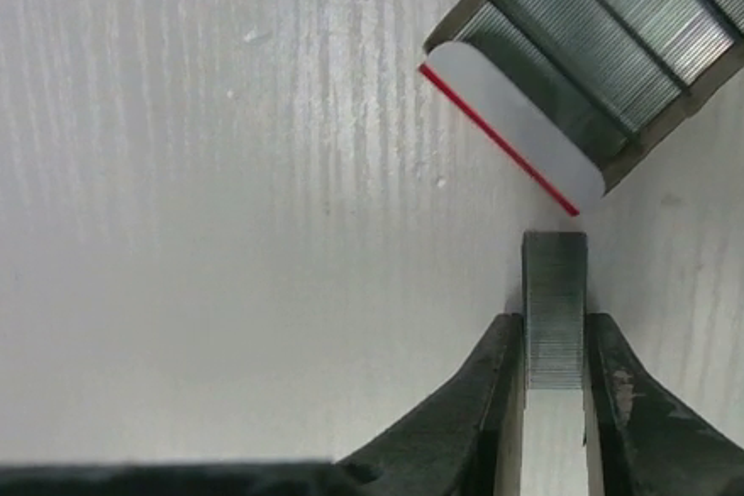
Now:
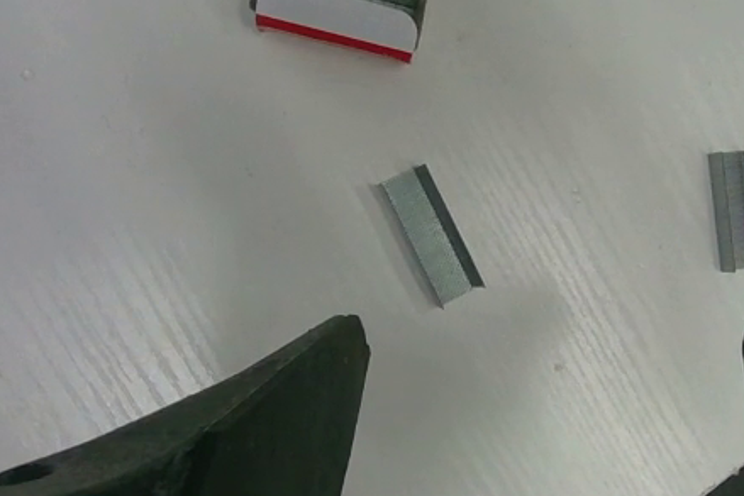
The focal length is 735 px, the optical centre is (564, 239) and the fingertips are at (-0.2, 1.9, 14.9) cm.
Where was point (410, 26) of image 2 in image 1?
[596, 178]
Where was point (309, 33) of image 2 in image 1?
[471, 116]
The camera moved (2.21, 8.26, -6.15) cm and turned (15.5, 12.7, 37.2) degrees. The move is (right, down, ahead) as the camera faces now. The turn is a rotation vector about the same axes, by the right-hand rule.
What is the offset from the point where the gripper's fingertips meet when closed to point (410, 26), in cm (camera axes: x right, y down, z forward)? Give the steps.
Same point in image 1: (596, 178)
Lens distortion: small
With the camera's turn undone = (596, 178) rotated by (-15.5, -12.7, -37.2) degrees = (461, 412)
Shift in y = 412 − 26 = 386 px
Pixels from centre = 412 − 239 = 173 px
Depth = (focal length × move down − pixels from centre × move ahead) ÷ shift = (735 × 8.26 − 173 × (-6.15)) ÷ 386 = (6071.1 − (-1063.95)) ÷ 386 = 7135.05 ÷ 386 = 18.5 cm
Right of the camera = (x − centre x) × depth ÷ focal length = (410 − 564) × 18.5 ÷ 735 = -3.9 cm
Down from the camera = (y − centre y) × depth ÷ focal length = (26 − 239) × 18.5 ÷ 735 = -5.4 cm
Offset = (right, down, depth) − fingertips = (-3.9, -5.4, 18.5) − (-0.2, 1.9, 14.9) = (-3.7, -7.3, 3.6) cm
Between the fingers? no
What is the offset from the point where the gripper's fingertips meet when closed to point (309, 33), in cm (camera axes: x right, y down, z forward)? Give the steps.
Same point in image 1: (471, 116)
Lens distortion: small
With the camera's turn undone = (471, 116) rotated by (-15.5, -12.7, -37.2) degrees = (312, 442)
Shift in y = 442 − 33 = 409 px
Pixels from centre = 442 − 239 = 203 px
Depth = (focal length × move down − pixels from centre × move ahead) ÷ shift = (735 × 8.26 − 203 × (-6.15)) ÷ 409 = (6071.1 − (-1248.45)) ÷ 409 = 7319.55 ÷ 409 = 17.9 cm
Right of the camera = (x − centre x) × depth ÷ focal length = (309 − 564) × 17.9 ÷ 735 = -6.2 cm
Down from the camera = (y − centre y) × depth ÷ focal length = (33 − 239) × 17.9 ÷ 735 = -5.0 cm
Offset = (right, down, depth) − fingertips = (-6.2, -5.0, 17.9) − (-0.2, 1.9, 14.9) = (-6.0, -6.9, 3.0) cm
Between the fingers? no
